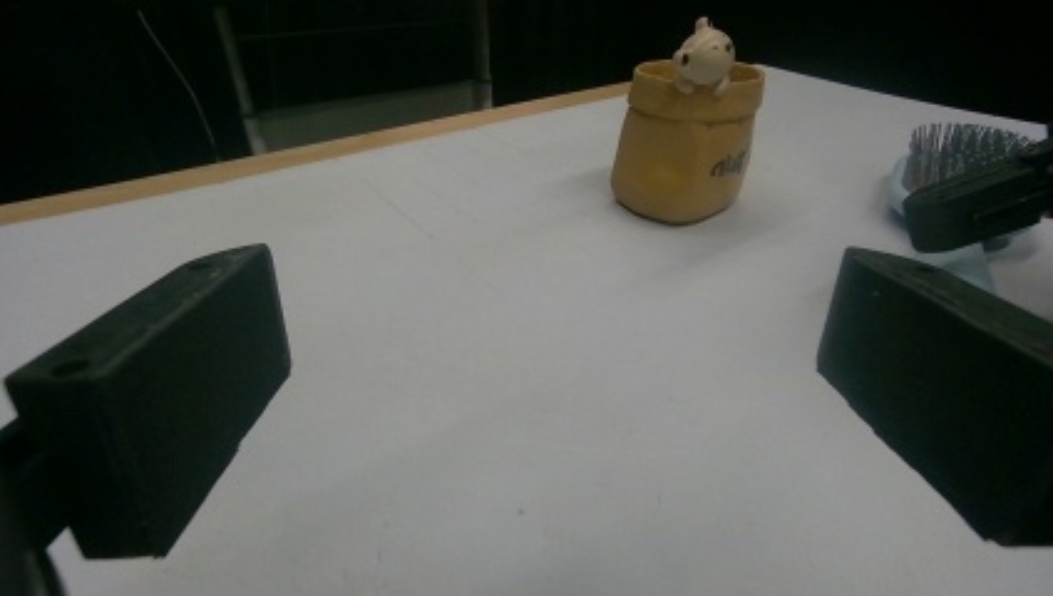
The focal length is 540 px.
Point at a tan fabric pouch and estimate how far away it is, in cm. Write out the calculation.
Location: (684, 150)
Edge pixels: (623, 126), (747, 152)
Apparent span = √((747 − 623)² + (152 − 126)²) = 127 px
True span ≈ 7.2 cm
Depth = focal length × true span ÷ apparent span = 540 × 7.2 ÷ 127 = 30.6 cm
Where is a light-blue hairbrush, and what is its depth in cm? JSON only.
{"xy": [964, 142], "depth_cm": 31.0}
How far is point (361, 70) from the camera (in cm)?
164.2
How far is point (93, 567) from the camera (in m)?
0.142
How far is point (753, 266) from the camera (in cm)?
27.9
